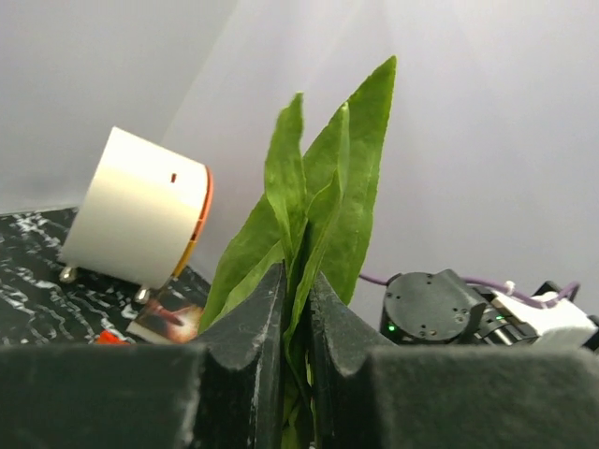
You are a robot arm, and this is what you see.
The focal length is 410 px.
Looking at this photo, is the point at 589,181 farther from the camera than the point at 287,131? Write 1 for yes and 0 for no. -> 1
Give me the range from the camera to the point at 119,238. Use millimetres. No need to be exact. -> 613 millimetres, roughly.
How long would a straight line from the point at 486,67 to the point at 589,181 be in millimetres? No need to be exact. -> The distance is about 262 millimetres.
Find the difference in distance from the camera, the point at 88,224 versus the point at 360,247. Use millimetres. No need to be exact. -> My estimate is 444 millimetres.
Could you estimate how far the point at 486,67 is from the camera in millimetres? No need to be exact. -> Maybe 709 millimetres.
